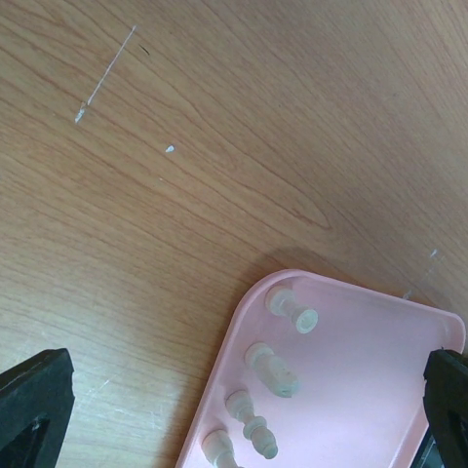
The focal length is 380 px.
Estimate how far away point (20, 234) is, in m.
0.157
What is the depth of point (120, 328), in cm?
18.8
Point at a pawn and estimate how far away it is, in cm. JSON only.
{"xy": [240, 405], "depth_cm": 22.4}
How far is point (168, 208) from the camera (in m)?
0.183
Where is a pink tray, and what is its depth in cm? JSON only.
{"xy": [354, 413], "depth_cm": 28.8}
